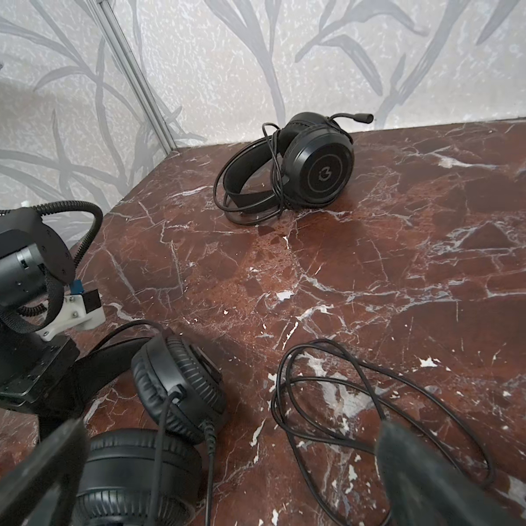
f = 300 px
### Which of the headphones at x=313, y=145 or the earcup at x=114, y=488 could the wrist camera touch with a shorter straight move?
The earcup.

### If the earcup at x=114, y=488 were picked up and set down right beside the headphones at x=313, y=145, would it have moved mostly toward the camera or away from the camera?
Away from the camera.

### Which vertical line of a 3x3 composition grid lies farther from the earcup at x=114, y=488: left or right?
Right.

### If the robot's rightward approach in the camera view was meant to end in line with the earcup at x=114, y=488, which error did it make, overshot or stopped short?
Overshot.

### Is nudging the headphones at x=313, y=145 to the left in the camera frame the way to close the gap between it and the gripper?
Yes.

### In top-left-origin pixel coordinates, is the y of the headphones at x=313, y=145 minus the y of the earcup at x=114, y=488 positive or negative?
Negative.

